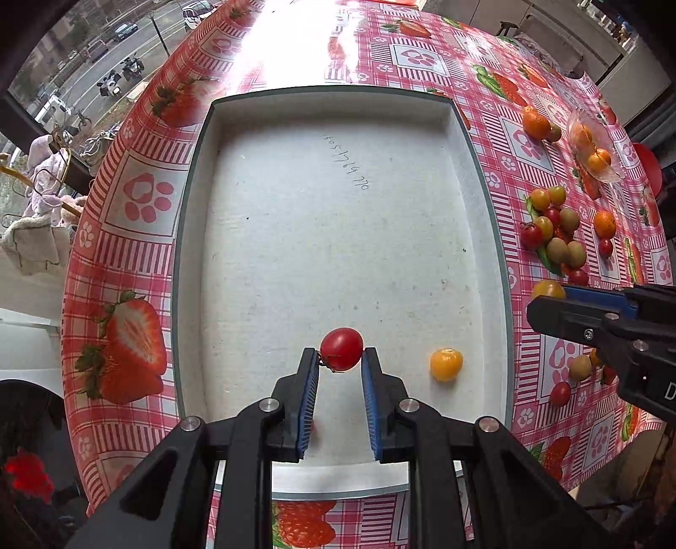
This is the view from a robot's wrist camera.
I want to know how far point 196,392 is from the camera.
0.141 metres

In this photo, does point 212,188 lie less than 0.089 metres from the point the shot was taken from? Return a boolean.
false

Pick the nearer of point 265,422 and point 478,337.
point 265,422

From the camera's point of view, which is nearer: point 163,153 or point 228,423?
point 228,423

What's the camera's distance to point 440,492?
0.045 metres

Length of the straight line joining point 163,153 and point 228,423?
0.220 metres

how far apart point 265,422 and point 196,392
0.101 metres

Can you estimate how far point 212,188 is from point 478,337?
0.229 metres

